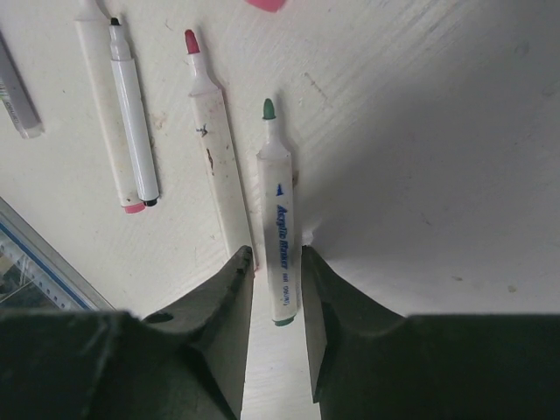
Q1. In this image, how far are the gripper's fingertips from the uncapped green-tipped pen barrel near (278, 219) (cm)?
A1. 1.8 cm

